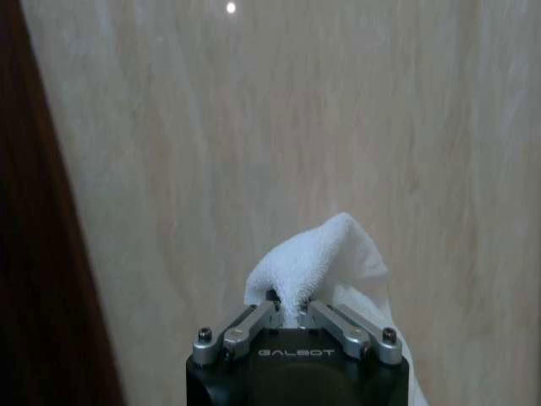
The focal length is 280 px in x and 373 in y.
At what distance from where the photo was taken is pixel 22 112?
241 millimetres

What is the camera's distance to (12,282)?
9.56 inches

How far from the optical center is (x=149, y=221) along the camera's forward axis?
27.9 cm

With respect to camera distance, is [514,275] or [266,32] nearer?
[266,32]

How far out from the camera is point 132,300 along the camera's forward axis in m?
0.292

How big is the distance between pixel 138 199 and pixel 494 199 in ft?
1.192

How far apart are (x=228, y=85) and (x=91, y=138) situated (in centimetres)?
14.0

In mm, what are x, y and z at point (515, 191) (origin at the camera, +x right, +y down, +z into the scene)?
(246, -12, 279)

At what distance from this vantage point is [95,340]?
0.287 metres

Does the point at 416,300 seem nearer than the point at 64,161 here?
No

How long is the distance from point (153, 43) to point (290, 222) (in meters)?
0.182

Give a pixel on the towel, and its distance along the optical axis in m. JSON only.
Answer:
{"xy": [325, 261], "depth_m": 0.195}

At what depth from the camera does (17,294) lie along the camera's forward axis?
24.4 centimetres

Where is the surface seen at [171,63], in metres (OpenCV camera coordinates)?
(-0.097, -0.102, 0.256)

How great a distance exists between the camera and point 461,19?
0.254m

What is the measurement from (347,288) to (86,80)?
0.901 feet

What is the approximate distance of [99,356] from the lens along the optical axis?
29.0 centimetres
